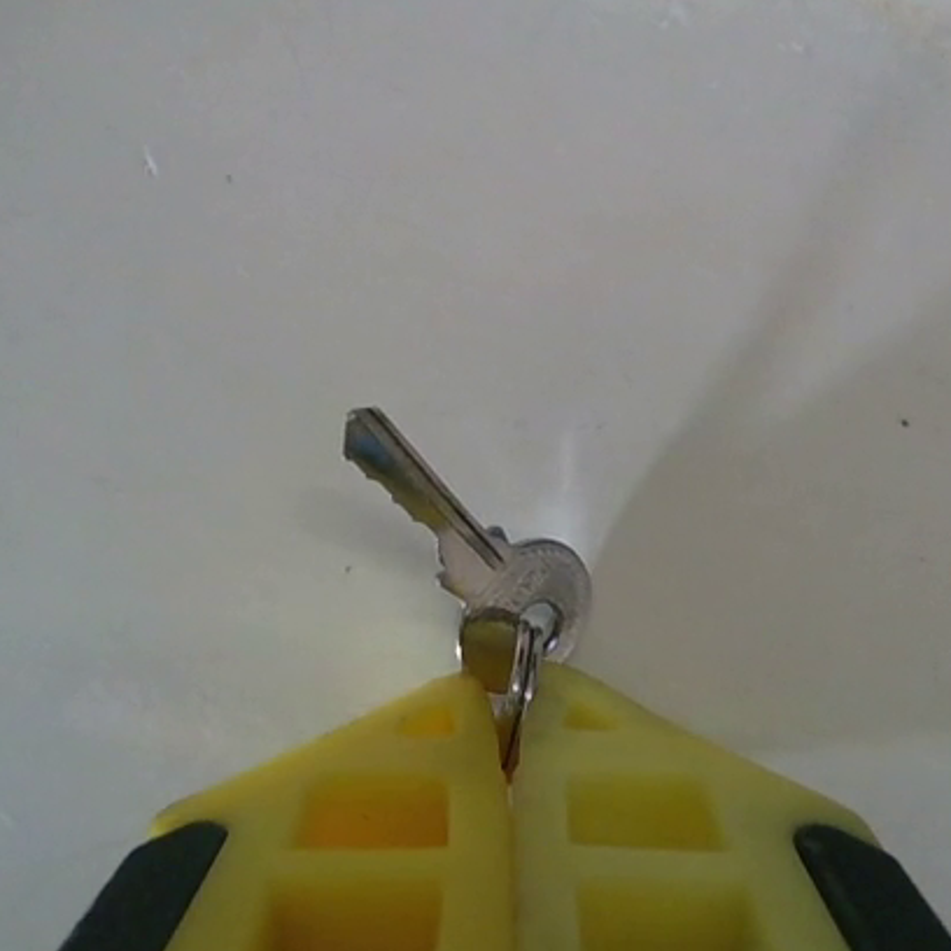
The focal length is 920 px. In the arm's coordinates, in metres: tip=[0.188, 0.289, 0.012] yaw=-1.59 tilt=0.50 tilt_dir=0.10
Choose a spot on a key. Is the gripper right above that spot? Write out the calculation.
Key: at (448, 520)
Going straight down, the gripper lands at: (509, 726)
Gap right in the image ~ -0.006 m
Gap up in the image ~ 0.021 m
Image right, in the arm's axes = (cos(yaw), sin(yaw)) = (cos(-1.59), sin(-1.59)) = (-0.019, -1.000)
Image up, in the arm's axes = (-sin(yaw), cos(yaw)) = (1.000, -0.019)
Move = gap right * image right + gap up * image up = -0.006 * (-0.019, -1.000) + 0.021 * (1.000, -0.019) = (0.021, 0.006) m
New position = tip + move = (0.188, 0.289) + (0.021, 0.006) = (0.209, 0.295) m
Distance to move = sqrt(0.021**2 + 0.006**2) = 0.022 m
Lined up (within 0.02 m)? 0.022 >= 0.02, so no
